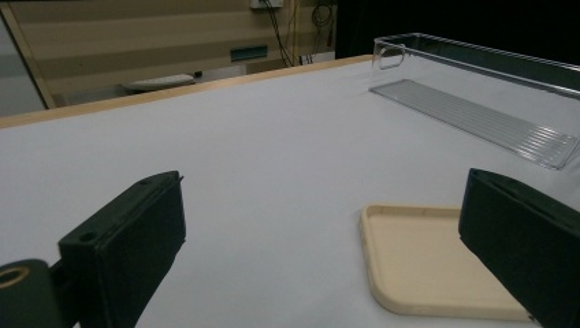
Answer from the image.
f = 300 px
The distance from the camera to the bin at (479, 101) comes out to 335 millimetres.
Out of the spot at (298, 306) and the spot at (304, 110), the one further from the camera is the spot at (304, 110).
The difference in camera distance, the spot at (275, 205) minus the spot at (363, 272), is 50 millimetres.
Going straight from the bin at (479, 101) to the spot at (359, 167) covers 177 millimetres.
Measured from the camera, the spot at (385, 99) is 424 millimetres away.
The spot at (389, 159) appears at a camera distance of 291 millimetres.
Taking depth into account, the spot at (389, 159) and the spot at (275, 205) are 129 millimetres apart.
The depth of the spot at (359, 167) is 278 millimetres.
